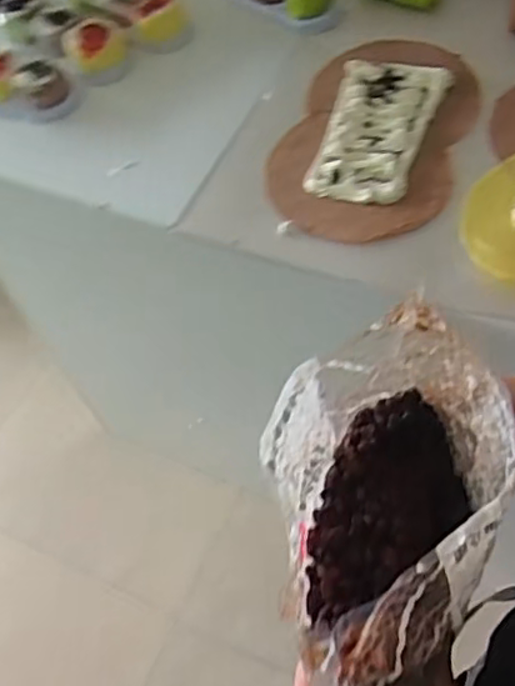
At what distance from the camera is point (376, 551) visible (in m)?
0.352

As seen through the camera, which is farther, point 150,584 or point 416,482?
point 150,584

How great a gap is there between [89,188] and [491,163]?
1.559ft

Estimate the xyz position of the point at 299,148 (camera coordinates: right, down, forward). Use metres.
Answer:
(0.051, -0.233, 0.870)

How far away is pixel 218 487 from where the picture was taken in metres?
1.706

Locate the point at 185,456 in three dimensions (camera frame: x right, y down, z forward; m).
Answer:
(-0.164, 0.262, 1.702)

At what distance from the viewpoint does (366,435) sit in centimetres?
38.6

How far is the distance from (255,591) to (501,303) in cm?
107.4

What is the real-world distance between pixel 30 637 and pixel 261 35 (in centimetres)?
134.4

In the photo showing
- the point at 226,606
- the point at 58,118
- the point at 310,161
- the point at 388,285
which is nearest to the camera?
the point at 388,285

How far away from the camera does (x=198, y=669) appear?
4.791 ft

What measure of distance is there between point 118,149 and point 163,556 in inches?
41.93

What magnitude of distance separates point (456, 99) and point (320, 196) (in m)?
0.227

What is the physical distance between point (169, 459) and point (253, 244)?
100.4 cm

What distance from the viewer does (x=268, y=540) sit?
5.426ft

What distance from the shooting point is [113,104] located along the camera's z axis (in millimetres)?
971

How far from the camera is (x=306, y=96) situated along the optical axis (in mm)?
917

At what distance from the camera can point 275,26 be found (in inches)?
40.30

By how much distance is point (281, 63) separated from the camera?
0.947 m

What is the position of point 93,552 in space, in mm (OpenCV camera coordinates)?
(-371, 476, 1689)

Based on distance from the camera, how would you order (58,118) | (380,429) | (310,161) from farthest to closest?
1. (58,118)
2. (310,161)
3. (380,429)

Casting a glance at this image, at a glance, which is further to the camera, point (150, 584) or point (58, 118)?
point (150, 584)

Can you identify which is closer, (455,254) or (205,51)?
(455,254)
